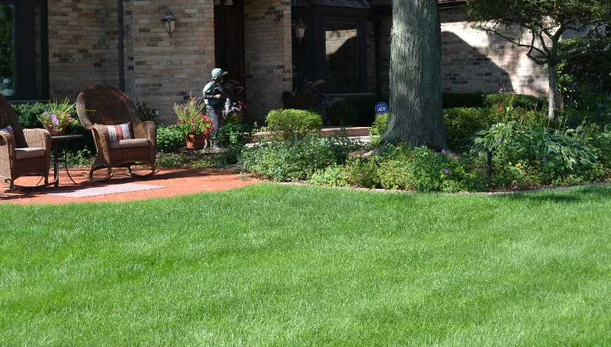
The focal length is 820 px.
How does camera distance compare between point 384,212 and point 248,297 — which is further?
point 384,212

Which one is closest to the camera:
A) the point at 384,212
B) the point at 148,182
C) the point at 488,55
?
the point at 384,212

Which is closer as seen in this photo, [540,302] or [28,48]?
[540,302]

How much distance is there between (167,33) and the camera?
14665 mm

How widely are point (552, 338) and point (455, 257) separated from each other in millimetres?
1790

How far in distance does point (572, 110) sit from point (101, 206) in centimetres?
895

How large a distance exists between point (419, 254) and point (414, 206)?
176 centimetres

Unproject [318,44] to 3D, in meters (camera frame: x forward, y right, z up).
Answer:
(18.03, 0.28, 2.84)

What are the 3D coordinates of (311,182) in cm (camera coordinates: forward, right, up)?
(954, 7, -10)

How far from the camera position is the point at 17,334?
433 cm

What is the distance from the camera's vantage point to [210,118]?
13.6 m

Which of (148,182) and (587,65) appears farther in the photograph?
(587,65)

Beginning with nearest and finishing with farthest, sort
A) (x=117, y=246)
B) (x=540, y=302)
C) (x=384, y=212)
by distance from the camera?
(x=540, y=302) → (x=117, y=246) → (x=384, y=212)

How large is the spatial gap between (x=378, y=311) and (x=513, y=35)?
14.0 meters

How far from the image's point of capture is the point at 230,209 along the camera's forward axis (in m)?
7.79

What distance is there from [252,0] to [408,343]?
1340cm

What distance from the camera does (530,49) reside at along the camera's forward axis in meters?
15.7

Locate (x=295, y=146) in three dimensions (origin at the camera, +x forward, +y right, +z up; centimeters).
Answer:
(1035, -13, 35)

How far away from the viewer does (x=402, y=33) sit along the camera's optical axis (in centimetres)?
1092

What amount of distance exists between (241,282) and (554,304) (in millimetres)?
1930

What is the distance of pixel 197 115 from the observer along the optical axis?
13.5m

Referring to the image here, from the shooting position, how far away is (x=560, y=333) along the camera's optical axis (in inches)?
171

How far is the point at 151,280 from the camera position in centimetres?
538
